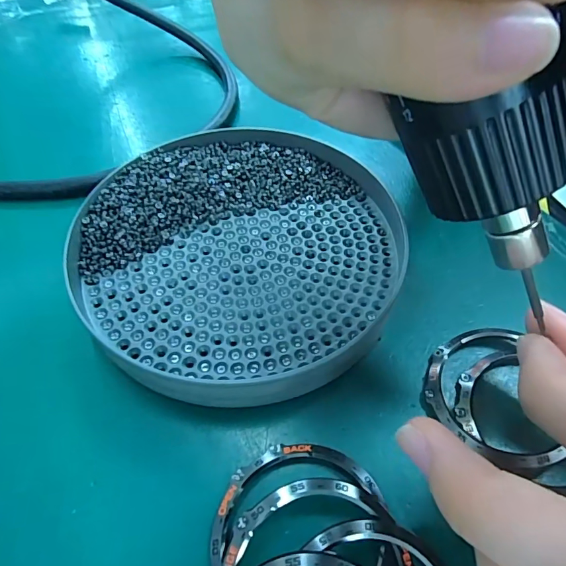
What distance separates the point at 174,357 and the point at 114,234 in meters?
0.05

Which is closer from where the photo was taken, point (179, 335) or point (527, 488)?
point (527, 488)

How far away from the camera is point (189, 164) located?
0.18 meters

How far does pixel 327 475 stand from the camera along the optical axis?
115 millimetres

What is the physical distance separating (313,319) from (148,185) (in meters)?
0.08

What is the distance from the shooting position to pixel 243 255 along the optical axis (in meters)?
0.16

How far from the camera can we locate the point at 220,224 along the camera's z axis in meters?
0.17

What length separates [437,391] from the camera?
132 mm

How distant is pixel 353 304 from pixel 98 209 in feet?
0.32

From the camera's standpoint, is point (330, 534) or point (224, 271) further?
point (224, 271)

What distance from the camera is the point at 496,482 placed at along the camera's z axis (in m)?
0.08

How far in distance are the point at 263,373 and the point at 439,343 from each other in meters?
0.06

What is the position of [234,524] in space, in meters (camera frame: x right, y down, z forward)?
(-0.012, 0.061, 0.109)

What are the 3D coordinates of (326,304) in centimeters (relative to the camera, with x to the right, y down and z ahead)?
(1.5, 0.8, 14.8)

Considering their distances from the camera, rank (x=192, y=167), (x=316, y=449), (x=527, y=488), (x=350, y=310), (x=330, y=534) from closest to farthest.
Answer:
(x=527, y=488), (x=330, y=534), (x=316, y=449), (x=350, y=310), (x=192, y=167)

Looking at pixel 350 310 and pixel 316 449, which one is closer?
pixel 316 449

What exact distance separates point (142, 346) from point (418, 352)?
9.0 centimetres

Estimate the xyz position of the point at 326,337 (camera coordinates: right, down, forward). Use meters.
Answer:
(0.014, 0.018, 0.140)

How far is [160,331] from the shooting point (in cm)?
14.3

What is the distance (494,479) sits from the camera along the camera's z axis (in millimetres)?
78

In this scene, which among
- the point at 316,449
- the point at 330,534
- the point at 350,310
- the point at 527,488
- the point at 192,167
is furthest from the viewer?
the point at 192,167

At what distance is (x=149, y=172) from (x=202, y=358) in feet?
0.26

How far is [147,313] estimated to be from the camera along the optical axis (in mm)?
147
